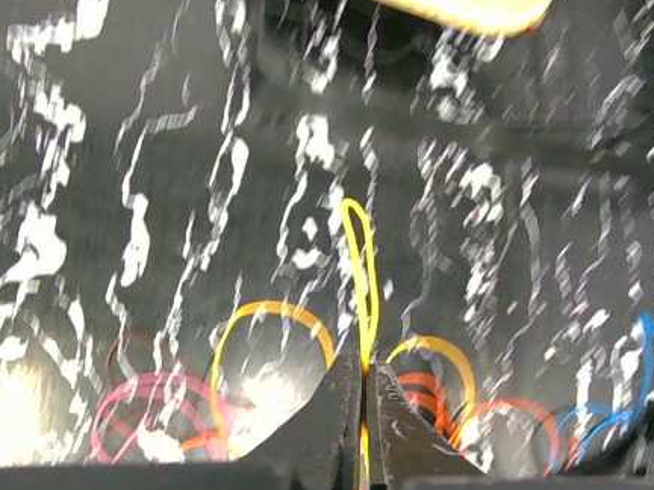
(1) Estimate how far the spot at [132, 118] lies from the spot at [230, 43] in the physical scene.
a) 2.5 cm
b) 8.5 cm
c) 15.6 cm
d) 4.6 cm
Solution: b
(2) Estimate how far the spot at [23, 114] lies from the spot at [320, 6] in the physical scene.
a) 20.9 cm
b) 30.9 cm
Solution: a
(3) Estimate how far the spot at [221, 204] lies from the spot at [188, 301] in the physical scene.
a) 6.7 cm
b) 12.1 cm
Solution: a
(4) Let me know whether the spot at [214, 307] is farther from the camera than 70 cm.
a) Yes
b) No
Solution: b
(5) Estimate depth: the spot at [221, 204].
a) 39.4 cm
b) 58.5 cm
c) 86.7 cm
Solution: a
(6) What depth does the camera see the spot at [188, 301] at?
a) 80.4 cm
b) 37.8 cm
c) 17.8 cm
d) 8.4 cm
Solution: b
